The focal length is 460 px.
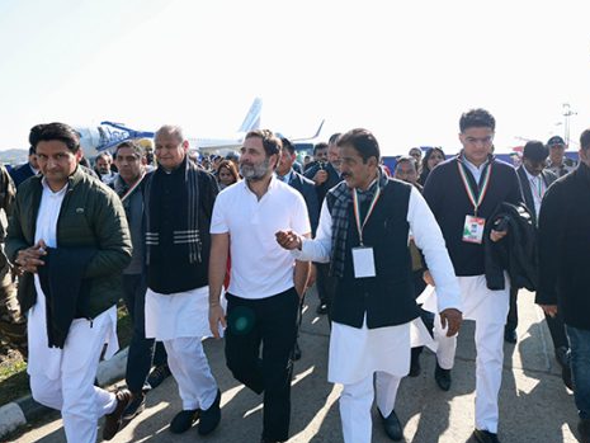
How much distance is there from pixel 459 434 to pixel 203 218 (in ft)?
7.98

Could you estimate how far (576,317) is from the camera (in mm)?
2871

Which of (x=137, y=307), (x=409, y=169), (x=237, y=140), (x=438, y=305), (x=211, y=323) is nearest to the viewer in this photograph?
(x=438, y=305)

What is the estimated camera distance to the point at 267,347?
115 inches

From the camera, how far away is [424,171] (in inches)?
324

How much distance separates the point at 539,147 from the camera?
16.4 ft

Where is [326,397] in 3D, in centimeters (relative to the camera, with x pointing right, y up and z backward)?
(27, -149, -376)

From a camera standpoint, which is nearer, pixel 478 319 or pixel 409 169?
pixel 478 319

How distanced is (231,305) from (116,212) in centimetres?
90

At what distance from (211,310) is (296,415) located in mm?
1193

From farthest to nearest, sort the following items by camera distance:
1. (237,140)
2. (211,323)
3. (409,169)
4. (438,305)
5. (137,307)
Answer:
(237,140) > (409,169) > (137,307) > (211,323) > (438,305)

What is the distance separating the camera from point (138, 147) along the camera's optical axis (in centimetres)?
424

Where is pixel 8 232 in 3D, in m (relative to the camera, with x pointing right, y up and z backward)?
(-1.71, -0.08, -2.92)

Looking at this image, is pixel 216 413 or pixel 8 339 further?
pixel 8 339

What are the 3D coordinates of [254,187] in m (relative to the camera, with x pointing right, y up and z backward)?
(-0.26, 0.22, -3.02)

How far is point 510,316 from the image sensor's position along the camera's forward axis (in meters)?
4.84

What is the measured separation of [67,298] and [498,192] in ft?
9.13

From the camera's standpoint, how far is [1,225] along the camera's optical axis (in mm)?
4107

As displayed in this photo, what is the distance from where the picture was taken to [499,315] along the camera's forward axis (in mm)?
2929

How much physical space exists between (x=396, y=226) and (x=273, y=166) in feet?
3.09

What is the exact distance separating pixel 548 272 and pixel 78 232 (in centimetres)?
299

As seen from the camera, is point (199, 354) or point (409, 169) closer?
point (199, 354)

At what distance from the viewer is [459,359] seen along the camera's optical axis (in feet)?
14.2
